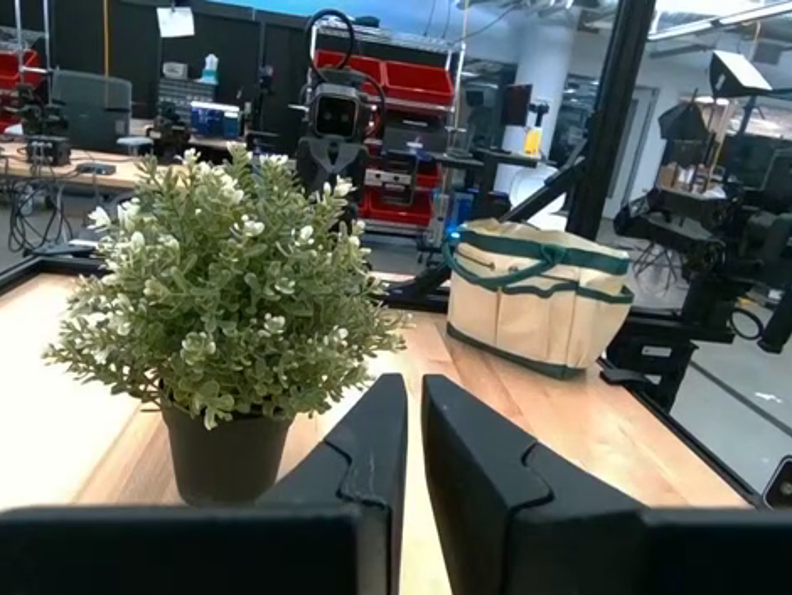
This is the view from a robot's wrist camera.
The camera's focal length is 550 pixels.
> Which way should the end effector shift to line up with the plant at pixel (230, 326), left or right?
left
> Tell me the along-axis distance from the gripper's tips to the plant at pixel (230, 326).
~14.0 cm
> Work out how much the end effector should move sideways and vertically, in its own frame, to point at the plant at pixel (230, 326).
left: 7.4 cm; down: 3.9 cm
